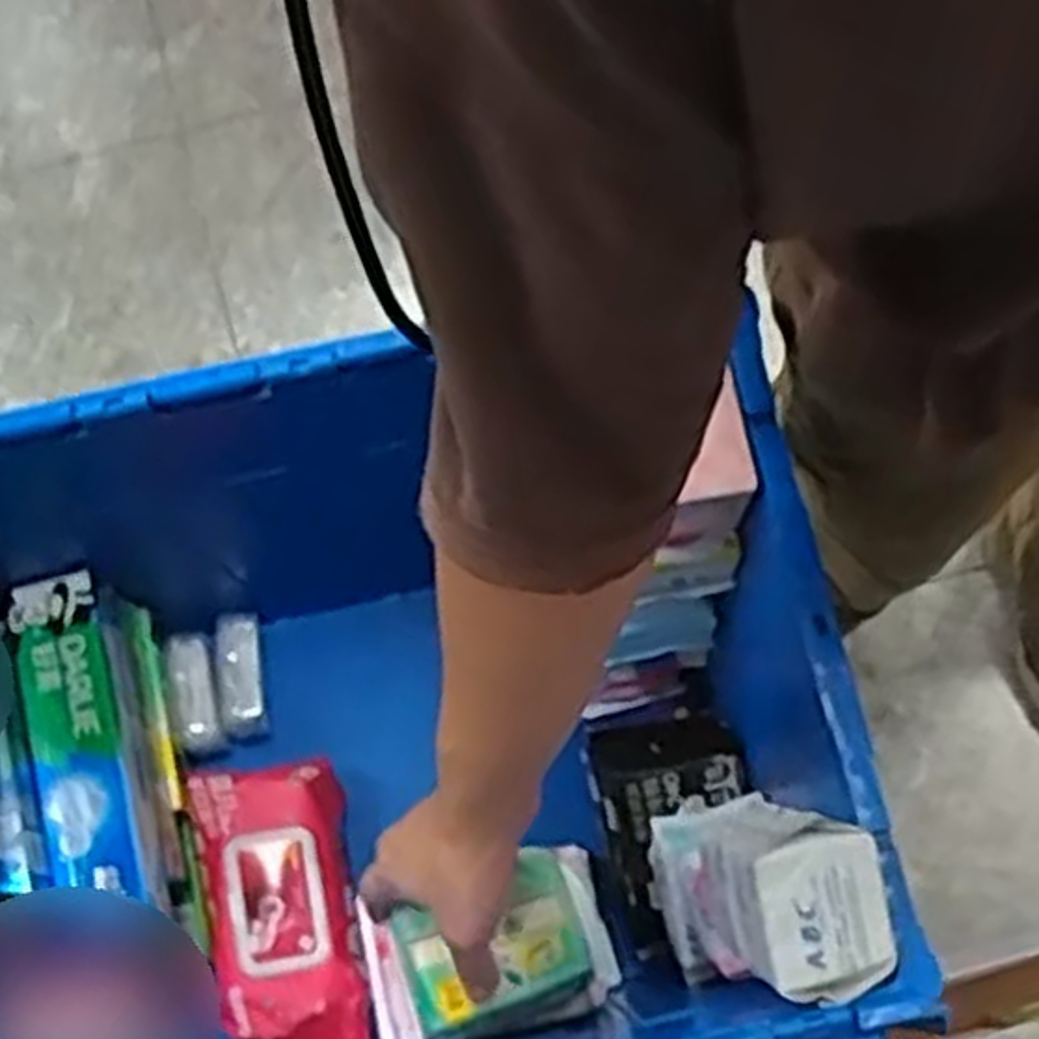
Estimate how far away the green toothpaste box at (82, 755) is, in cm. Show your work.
Opposite edges: (50, 578), (103, 889)
Actual size ≈ 20.7 cm
Size in the image = sqrt((103 - 50)^2 + (889 - 578)^2) = 315 px
Focal length ≈ 1350 px
Distance from the camera = focal length * actual size / size in the image = 1350 * 20.7 / 315 = 88.7 cm
